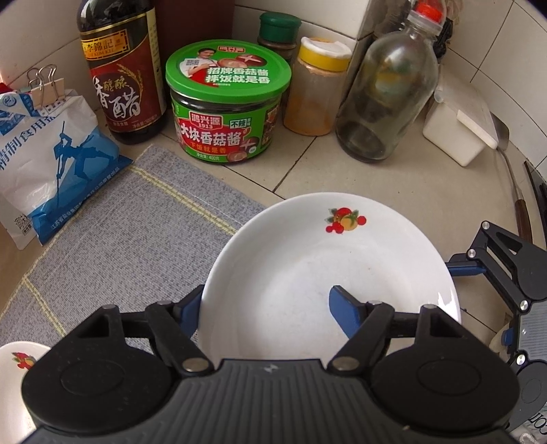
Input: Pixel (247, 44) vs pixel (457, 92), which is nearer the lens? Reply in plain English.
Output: Pixel (247, 44), I think.
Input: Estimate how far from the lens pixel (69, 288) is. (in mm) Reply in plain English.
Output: 147 mm or so.
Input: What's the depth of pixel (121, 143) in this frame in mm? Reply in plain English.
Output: About 220 mm.
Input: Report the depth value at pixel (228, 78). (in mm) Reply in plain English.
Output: About 163 mm.
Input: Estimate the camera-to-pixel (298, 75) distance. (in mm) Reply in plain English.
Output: About 209 mm.
